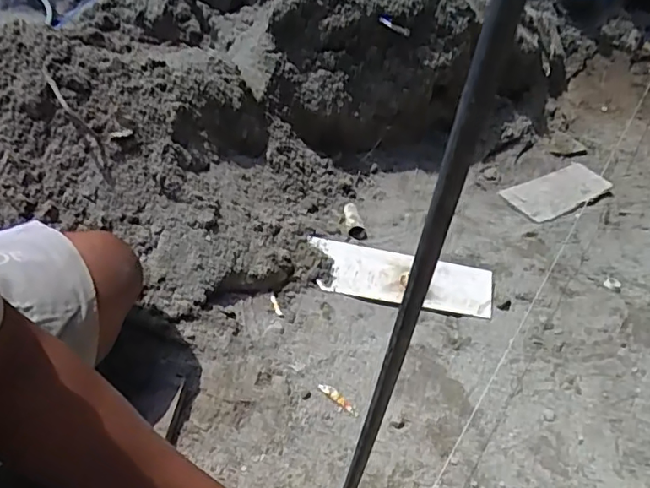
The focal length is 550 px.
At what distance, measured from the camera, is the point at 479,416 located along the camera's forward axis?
73.0 centimetres

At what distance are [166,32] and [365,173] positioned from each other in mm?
566

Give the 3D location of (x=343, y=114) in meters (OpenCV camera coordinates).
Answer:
(0.036, -0.246, 1.050)

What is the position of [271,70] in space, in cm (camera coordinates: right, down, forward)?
(-9.7, -31.3, 99.7)

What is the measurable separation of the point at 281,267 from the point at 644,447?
0.554 metres

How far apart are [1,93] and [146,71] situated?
0.647 ft

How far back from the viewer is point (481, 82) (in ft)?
3.896

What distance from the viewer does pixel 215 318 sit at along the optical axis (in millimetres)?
758

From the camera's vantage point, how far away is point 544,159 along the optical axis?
3.932ft

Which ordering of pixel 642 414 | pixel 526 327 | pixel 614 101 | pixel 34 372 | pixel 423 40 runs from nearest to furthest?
pixel 34 372
pixel 642 414
pixel 526 327
pixel 423 40
pixel 614 101

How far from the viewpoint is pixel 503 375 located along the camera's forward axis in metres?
0.787

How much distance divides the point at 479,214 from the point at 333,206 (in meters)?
0.287

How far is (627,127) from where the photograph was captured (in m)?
1.335

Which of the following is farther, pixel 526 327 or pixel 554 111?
pixel 554 111

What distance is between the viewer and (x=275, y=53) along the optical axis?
0.989 m

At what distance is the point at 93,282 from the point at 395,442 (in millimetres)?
408

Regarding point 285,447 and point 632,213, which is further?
point 632,213

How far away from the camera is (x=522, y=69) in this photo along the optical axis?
1191 millimetres

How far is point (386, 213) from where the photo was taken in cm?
104.0

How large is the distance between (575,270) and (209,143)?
659 millimetres

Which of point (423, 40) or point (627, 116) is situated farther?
point (627, 116)

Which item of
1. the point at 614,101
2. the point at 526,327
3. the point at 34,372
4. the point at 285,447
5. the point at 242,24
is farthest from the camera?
the point at 614,101

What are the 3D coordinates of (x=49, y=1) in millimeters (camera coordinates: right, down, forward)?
(-848, -747, 1702)
